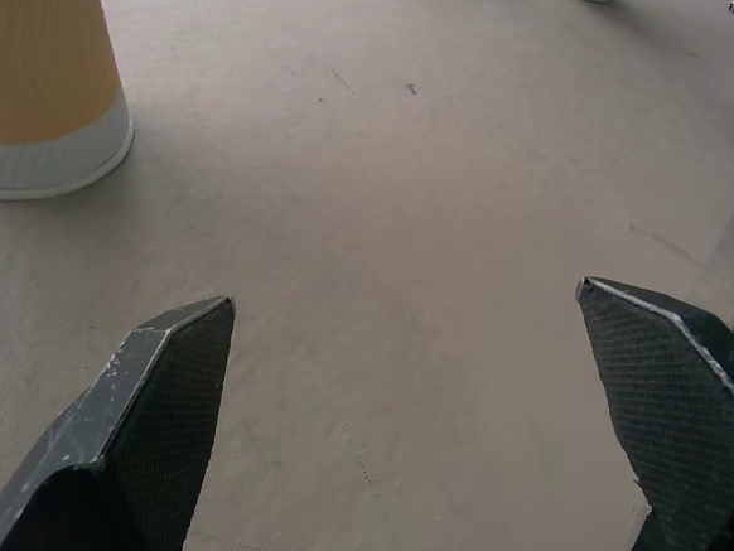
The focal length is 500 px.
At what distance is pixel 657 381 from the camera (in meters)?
0.075

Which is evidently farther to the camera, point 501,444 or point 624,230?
point 624,230

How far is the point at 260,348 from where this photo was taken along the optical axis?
14.1cm

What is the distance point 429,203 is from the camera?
0.199 m

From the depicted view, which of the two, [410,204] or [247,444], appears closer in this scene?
[247,444]

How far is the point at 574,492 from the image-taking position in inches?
5.48

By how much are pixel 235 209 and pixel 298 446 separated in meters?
0.083

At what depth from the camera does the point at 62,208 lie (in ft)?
0.493

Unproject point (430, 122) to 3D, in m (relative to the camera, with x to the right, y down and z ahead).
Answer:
(0.030, -0.071, 0.234)

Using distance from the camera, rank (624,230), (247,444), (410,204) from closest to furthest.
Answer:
(247,444) → (410,204) → (624,230)

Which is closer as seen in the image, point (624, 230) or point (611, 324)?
point (611, 324)

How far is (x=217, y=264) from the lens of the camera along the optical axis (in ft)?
0.505

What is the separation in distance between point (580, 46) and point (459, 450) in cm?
30.9

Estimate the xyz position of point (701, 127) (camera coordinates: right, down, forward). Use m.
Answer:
(0.208, -0.092, 0.309)

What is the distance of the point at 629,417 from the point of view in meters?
0.083

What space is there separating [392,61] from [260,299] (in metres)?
0.165

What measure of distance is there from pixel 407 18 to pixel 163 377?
11.06 inches

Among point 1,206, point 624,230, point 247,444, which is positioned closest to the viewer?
point 247,444

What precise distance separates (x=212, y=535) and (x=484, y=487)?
0.233 ft

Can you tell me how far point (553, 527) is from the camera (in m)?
0.131

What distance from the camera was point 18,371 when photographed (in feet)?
0.391

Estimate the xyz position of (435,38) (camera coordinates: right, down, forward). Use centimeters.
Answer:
(3.9, -13.5, 28.5)

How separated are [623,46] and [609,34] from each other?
15 mm
